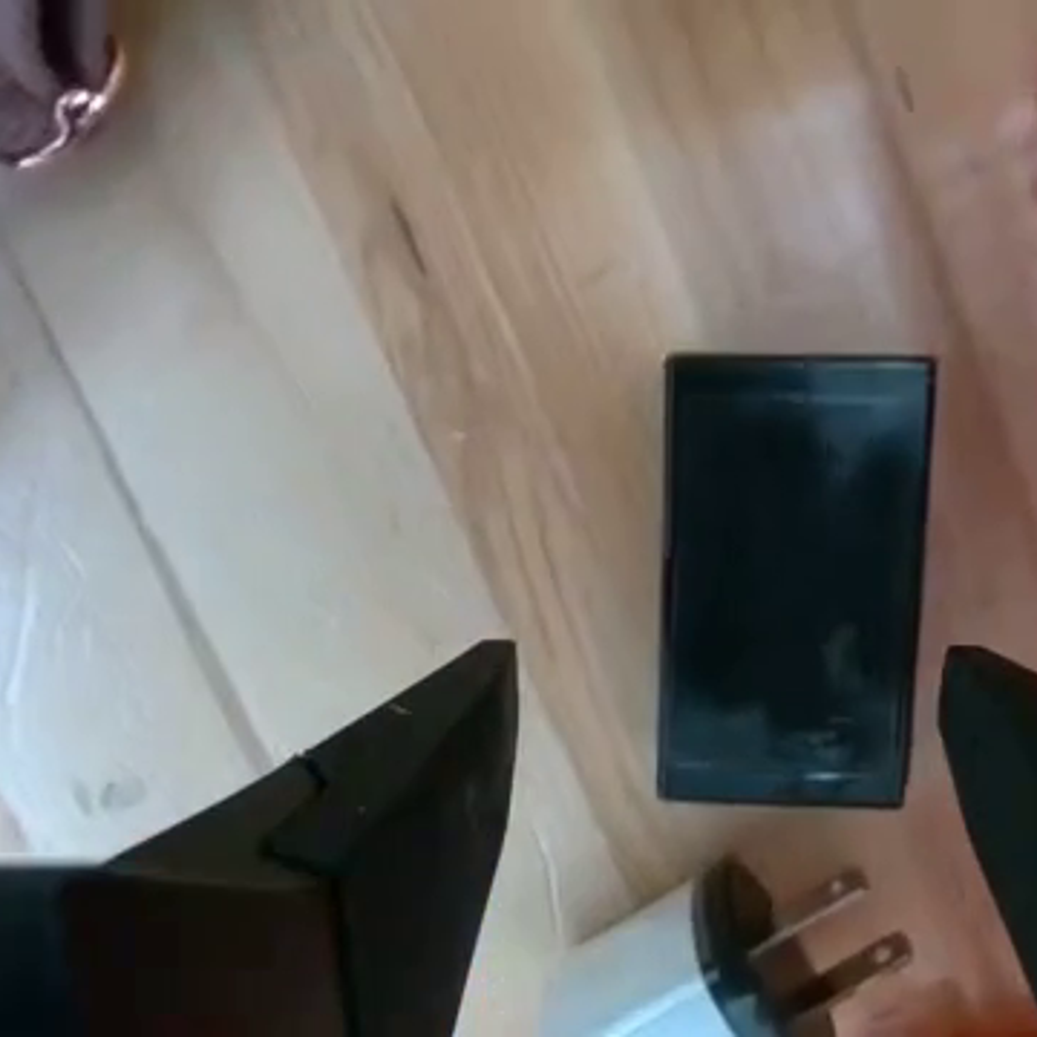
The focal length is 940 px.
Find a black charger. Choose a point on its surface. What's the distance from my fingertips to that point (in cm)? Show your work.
Where the fingertips would meet: at (735, 681), depth: about 10.9 cm
Black charger: at (799, 430), depth: about 11.9 cm
Ahead = object depth - fingertip depth = 11.9 - 10.9 = 1.0 cm
Right of the fingertips: about 0.9 cm
Down from the fingertips: about -3.0 cm
Straight-line distance = sqrt(ahead^2 + right^2 + down^2) = sqrt(1.0^2 + 0.9^2 + (-3.0)^2) = 3.3 cm
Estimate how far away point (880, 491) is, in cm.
11.9
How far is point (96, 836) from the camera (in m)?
0.15
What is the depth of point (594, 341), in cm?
13.3
